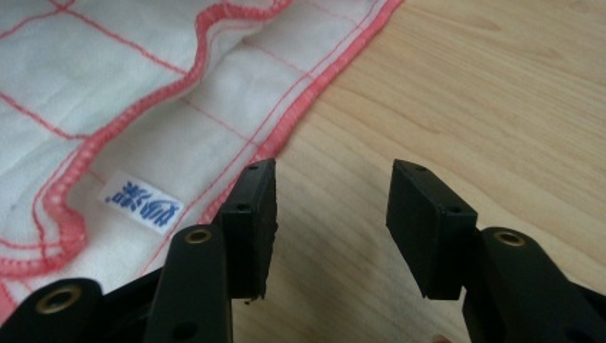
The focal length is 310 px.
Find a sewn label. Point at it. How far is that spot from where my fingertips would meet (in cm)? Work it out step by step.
Where the fingertips would meet: pixel (326, 195), depth ≈ 11.2 cm
Sewn label: pixel (129, 195), depth ≈ 11.6 cm
Forward = object depth − fingertip depth = 11.6 − 11.2 = 0.4 cm
Right of the fingertips ≈ -7.4 cm
Down from the fingertips ≈ 0.0 cm
Straight-line distance = √(forward² + right² + down²) = √(0.4² + (-7.4)² + 0.0²) = 7.4 cm
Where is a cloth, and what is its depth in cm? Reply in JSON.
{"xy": [159, 90], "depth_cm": 13.7}
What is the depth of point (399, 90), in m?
0.151
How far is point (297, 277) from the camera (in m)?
0.108
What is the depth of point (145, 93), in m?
0.136
